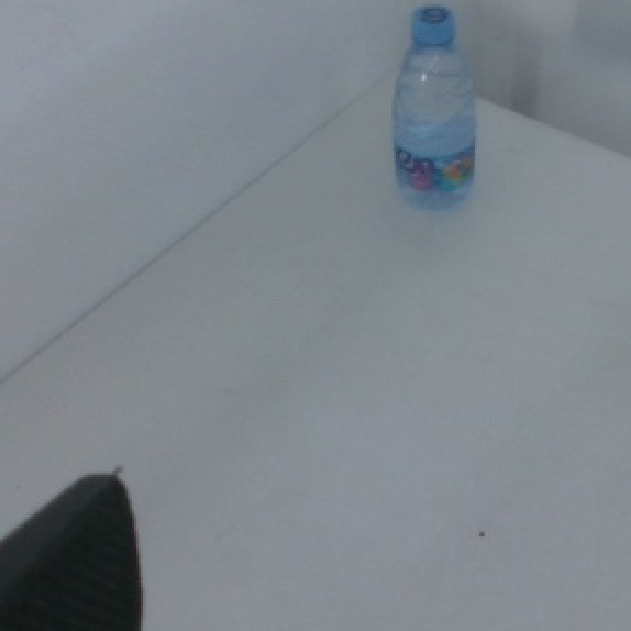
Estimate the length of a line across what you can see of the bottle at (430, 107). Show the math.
Actual span ≈ 6.0 cm
Opposite edges: (394, 107), (473, 107)
Span in pixels = 473 - 394 = 79 px
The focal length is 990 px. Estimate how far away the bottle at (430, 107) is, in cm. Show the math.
Depth = focal length * actual span / span in pixels = 990 * 6.0 / 79 = 75.2 cm
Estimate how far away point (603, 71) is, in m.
0.99
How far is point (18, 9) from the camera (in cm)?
60.2
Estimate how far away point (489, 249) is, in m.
0.78
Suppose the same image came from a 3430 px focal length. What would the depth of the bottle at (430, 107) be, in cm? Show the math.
Depth = focal length * actual span / span in pixels = 3430 * 6.0 / 79 = 260.5 cm
